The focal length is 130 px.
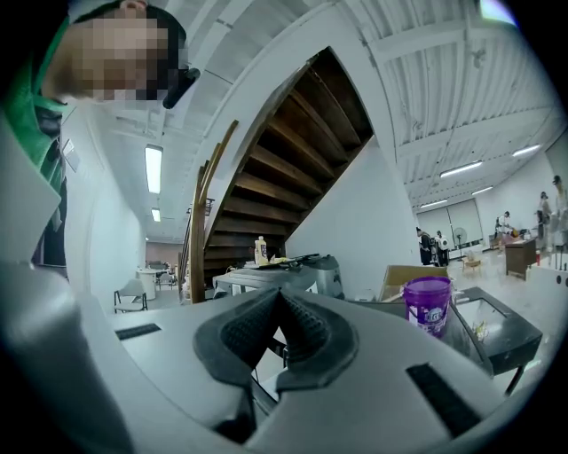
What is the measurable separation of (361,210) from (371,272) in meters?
0.740

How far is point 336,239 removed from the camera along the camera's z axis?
165.5 centimetres

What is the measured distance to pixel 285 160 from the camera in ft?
4.280

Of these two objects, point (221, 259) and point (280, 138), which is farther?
point (221, 259)

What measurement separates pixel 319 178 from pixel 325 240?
0.831 m

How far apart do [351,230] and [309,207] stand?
666mm

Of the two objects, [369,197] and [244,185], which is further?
[369,197]

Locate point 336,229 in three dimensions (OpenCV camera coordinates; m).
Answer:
(0.673, 0.065, 1.671)

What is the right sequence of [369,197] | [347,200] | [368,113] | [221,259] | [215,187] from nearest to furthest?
[368,113], [369,197], [347,200], [221,259], [215,187]

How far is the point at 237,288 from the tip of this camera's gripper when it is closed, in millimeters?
752

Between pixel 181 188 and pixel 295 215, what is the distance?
2.407 meters

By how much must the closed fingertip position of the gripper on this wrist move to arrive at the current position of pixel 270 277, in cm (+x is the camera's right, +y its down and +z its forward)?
(-7.3, 23.9, 60.5)

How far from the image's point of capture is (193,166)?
5.476ft

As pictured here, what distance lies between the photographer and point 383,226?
1.327 meters

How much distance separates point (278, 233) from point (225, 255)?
0.825m

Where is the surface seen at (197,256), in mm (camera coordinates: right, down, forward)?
(-1033, 386, 1413)

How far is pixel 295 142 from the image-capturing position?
109.3cm

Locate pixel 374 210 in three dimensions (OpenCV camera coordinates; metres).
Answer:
(1.056, -0.159, 1.402)

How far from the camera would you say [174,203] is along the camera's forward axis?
2847 millimetres

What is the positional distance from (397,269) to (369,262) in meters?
0.456

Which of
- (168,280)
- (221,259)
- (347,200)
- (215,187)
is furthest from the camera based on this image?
(168,280)

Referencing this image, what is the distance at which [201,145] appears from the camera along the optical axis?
1318 mm

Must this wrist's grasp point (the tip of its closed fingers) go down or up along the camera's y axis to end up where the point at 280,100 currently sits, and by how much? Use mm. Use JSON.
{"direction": "up", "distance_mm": 930}

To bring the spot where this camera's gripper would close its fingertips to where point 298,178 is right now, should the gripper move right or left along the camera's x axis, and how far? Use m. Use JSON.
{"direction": "right", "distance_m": 0.159}

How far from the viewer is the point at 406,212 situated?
51.22 inches

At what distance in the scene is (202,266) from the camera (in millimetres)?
1432

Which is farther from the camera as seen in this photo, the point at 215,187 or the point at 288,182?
the point at 215,187
